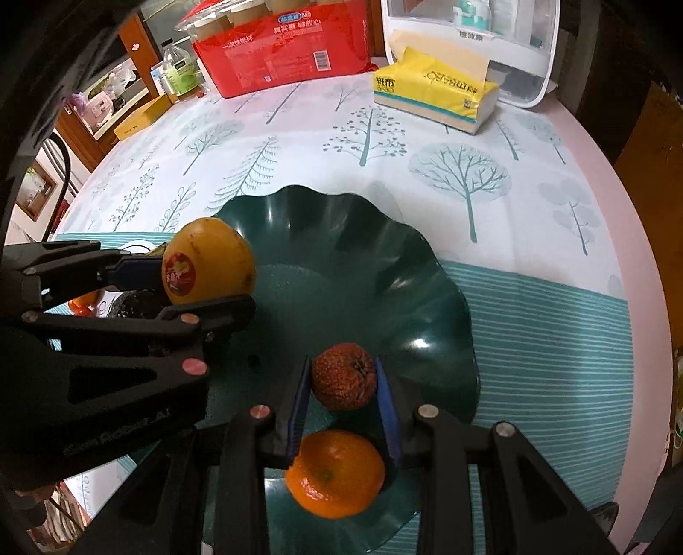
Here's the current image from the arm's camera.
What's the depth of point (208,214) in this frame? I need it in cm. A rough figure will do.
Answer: 22
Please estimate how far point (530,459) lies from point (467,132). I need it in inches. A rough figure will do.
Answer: 12
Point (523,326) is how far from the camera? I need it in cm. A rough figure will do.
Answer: 14
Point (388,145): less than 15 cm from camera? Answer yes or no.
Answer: No
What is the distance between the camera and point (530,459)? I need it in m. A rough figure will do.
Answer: 0.05
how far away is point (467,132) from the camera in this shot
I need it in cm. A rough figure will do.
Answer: 22
